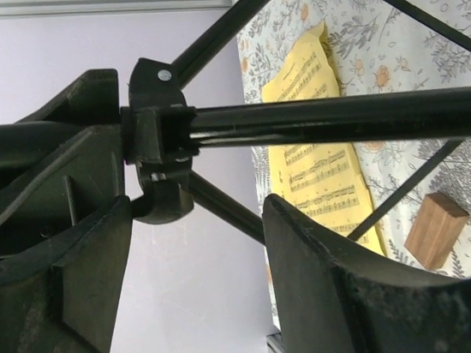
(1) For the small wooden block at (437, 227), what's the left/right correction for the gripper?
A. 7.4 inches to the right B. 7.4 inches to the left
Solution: A
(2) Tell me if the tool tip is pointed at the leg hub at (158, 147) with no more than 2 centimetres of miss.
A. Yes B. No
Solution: B
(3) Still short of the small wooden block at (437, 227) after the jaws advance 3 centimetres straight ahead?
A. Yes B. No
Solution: A
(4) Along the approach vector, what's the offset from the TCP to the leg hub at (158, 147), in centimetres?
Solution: 0.5 centimetres
